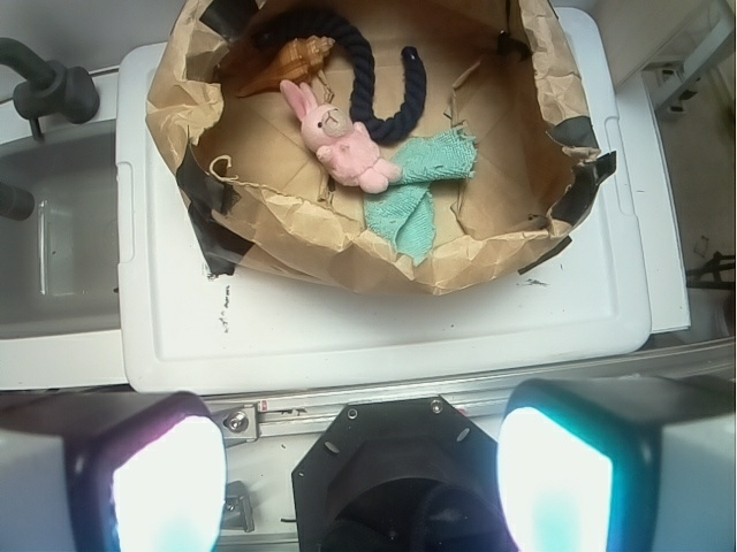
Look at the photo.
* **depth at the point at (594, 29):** 295 mm
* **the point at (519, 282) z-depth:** 288 mm
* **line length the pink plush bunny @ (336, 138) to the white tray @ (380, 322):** 138 mm
